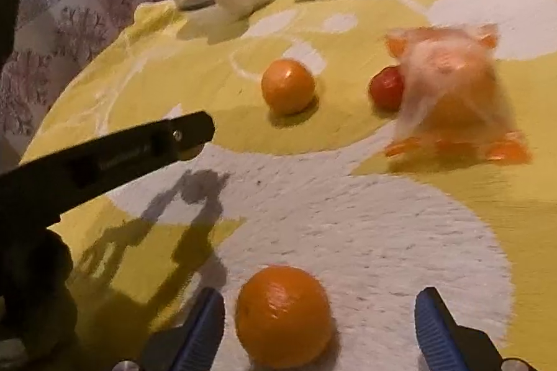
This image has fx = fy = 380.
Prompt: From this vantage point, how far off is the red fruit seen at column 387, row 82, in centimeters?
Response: The red fruit seen at column 387, row 82 sits about 22.0 cm away.

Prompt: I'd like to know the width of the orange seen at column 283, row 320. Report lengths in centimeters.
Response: 3.5 cm or so.

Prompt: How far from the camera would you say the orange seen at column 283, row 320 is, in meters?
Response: The camera is 0.127 m from the orange seen at column 283, row 320.

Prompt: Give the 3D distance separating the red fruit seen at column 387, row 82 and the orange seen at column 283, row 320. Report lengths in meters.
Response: The distance is about 0.155 m.

